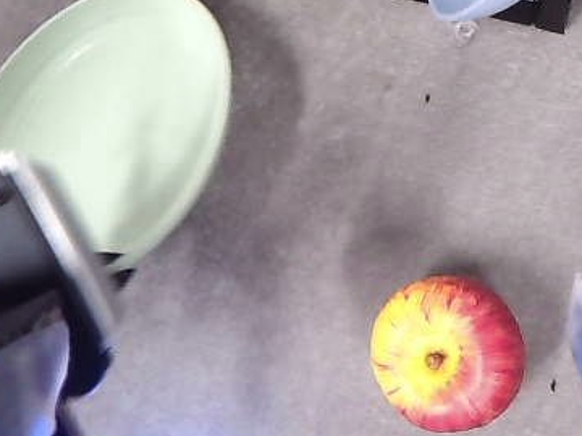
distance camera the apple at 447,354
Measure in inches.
Approx. 12.9 inches.
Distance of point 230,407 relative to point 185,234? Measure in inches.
Approx. 4.1 inches.
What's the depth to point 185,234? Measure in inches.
Approx. 17.4 inches.
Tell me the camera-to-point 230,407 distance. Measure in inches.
Approx. 16.5 inches.
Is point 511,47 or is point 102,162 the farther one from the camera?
Point 102,162.
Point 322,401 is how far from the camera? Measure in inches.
Approx. 15.9 inches.
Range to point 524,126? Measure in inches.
Approx. 15.3 inches.
